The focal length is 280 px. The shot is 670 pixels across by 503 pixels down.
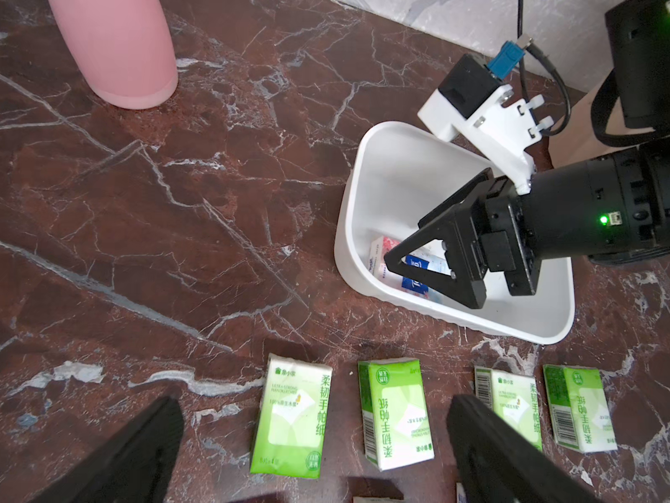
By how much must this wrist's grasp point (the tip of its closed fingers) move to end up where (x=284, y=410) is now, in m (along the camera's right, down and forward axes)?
(-0.032, 0.061, 0.114)

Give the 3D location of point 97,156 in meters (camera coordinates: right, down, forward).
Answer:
(-0.214, -0.080, 0.236)

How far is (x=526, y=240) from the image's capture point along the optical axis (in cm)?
19.5

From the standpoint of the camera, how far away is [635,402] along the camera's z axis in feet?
1.243

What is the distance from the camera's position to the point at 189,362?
220 mm

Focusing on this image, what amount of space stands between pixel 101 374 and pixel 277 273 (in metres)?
0.152

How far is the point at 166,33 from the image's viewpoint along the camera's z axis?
0.238m

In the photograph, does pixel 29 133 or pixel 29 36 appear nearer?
pixel 29 133

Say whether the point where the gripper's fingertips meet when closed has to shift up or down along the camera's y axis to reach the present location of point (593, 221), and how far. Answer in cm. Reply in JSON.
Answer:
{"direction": "up", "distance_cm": 6.6}

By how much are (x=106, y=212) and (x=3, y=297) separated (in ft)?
0.288

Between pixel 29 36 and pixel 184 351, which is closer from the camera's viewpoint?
pixel 184 351

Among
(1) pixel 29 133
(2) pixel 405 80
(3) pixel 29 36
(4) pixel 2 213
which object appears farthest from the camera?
(2) pixel 405 80

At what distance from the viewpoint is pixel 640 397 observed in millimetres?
384

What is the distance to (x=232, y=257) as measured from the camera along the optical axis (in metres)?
0.254

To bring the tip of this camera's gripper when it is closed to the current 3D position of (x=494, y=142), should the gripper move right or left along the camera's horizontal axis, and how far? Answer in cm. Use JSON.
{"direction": "right", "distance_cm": 11.2}

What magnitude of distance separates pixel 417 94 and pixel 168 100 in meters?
0.318

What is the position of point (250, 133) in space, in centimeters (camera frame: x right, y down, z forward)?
(-9.2, -11.9, 29.6)

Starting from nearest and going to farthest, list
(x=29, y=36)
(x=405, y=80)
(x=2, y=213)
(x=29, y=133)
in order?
(x=2, y=213) → (x=29, y=133) → (x=29, y=36) → (x=405, y=80)

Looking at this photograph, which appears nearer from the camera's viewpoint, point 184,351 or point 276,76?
point 184,351

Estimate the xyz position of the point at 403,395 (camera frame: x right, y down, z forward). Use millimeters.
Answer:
(57, 114, 246)

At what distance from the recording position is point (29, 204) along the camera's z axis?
20.9 cm

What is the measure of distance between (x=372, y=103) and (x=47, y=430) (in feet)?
1.402

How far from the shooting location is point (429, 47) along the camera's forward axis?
1.448 feet

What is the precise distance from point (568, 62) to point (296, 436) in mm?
724

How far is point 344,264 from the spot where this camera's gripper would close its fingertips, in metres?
0.160

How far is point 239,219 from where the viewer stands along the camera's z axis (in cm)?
26.7

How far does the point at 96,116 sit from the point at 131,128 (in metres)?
0.030
